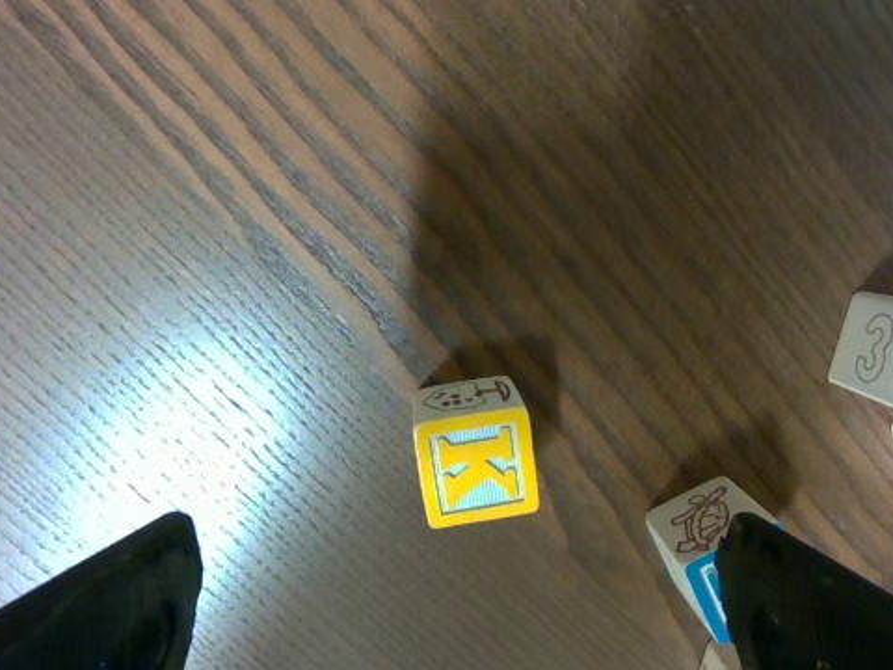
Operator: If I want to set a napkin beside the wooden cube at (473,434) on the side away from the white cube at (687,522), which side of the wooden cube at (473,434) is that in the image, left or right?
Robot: left
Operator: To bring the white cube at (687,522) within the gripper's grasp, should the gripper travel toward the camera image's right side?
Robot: yes
